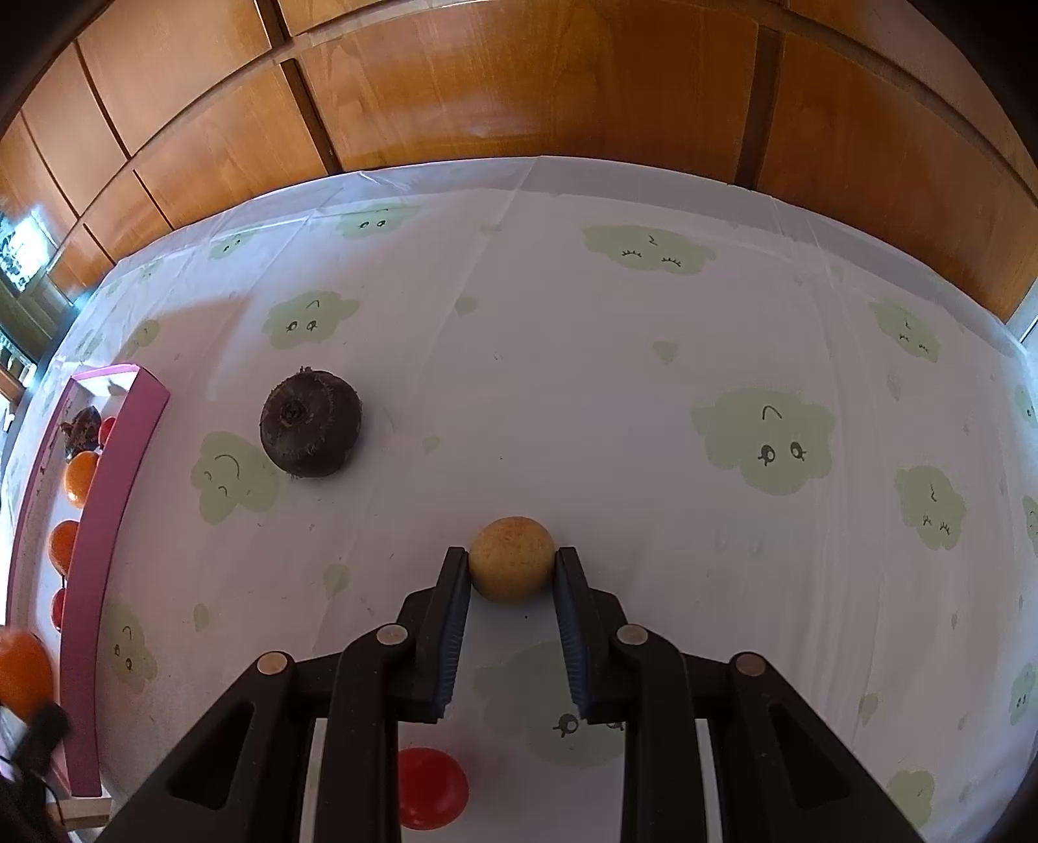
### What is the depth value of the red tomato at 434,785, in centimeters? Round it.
8 cm.

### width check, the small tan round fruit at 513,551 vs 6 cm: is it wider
Nope.

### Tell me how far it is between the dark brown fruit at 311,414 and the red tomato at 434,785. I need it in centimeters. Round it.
13 cm.

